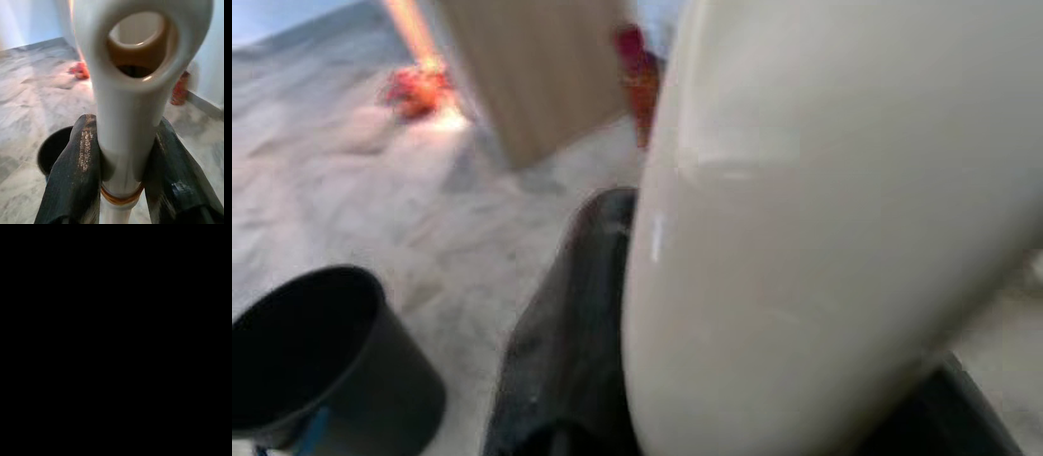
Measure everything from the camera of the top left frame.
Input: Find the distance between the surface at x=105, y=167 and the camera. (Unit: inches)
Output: 2.9
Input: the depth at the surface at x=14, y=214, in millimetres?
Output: 854
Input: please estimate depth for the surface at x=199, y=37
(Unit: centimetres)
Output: 6.5
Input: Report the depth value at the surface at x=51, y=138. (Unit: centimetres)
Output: 82.7
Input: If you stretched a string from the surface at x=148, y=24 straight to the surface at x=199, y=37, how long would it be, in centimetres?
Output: 1.8
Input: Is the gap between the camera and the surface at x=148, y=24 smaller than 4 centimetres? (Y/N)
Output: N
